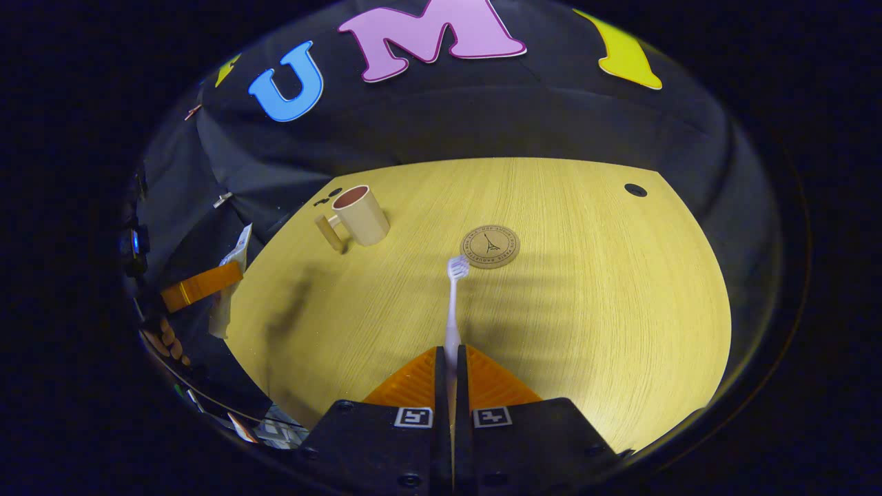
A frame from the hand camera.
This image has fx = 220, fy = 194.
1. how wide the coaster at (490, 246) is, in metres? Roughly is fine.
~0.09 m
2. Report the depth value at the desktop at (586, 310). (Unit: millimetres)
~229 mm
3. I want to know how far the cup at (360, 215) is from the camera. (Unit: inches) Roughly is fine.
~14 in
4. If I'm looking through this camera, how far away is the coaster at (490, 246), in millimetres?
~343 mm
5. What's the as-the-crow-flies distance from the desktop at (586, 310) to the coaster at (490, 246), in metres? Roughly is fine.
~0.18 m
